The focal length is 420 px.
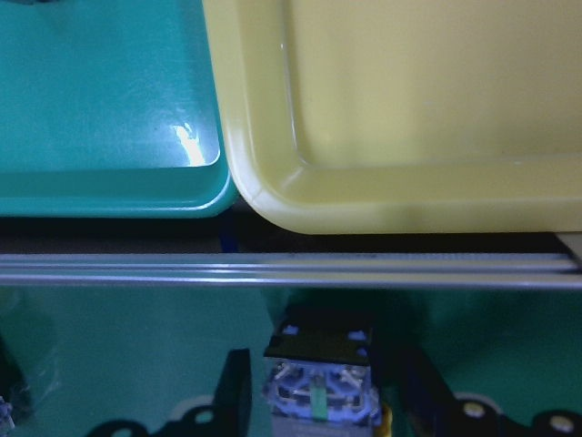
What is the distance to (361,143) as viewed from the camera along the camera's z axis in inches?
7.76

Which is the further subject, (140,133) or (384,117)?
(140,133)

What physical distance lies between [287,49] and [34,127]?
0.512 feet

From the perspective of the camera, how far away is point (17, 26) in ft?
0.735

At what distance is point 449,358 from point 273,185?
0.321 feet

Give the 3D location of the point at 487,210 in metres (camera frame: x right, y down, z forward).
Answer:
(0.076, -0.003, 0.165)

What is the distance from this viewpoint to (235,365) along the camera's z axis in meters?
0.141

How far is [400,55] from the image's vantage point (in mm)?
181

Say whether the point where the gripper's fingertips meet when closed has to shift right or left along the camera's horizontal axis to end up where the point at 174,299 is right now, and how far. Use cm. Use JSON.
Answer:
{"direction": "left", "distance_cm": 5.9}

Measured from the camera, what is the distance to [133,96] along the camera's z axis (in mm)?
220

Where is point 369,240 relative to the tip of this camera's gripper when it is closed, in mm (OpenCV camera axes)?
(23, -48, 30)

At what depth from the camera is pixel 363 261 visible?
16.0 cm

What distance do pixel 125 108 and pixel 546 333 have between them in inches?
8.41

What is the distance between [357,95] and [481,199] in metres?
0.070

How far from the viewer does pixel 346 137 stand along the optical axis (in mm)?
198

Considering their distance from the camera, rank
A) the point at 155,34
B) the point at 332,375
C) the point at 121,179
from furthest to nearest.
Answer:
the point at 121,179 → the point at 155,34 → the point at 332,375

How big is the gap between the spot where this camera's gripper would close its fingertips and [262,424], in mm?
39

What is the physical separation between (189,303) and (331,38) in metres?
0.128

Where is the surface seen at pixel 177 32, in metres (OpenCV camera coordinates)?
(-0.055, -0.089, 0.203)

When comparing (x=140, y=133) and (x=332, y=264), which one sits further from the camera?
(x=140, y=133)

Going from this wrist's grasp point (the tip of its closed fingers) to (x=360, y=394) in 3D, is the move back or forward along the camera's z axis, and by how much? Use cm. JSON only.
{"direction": "back", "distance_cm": 2.7}

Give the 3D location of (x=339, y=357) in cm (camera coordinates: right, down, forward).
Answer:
(1.5, 4.4, 13.4)

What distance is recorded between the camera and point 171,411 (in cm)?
18.9

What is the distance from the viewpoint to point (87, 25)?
8.41 inches

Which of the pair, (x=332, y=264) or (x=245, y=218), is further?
(x=245, y=218)

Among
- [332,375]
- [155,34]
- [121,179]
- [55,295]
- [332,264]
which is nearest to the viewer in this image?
[332,375]

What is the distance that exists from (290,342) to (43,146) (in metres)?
0.194
